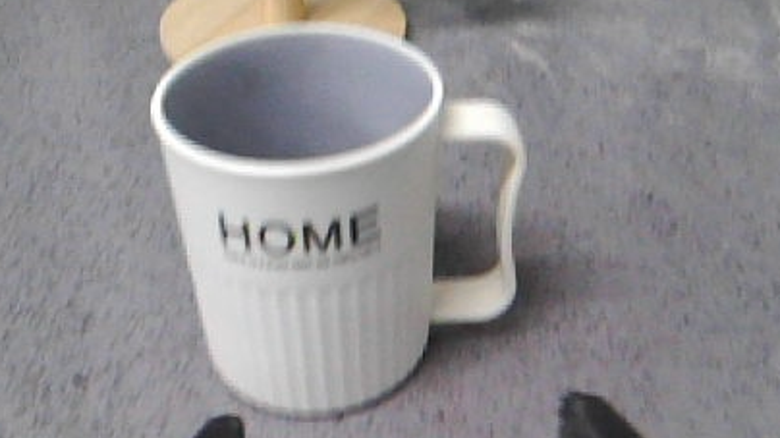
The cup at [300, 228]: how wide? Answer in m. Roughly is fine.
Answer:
About 0.10 meters.
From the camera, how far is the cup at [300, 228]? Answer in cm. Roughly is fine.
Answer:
Around 25 centimeters.
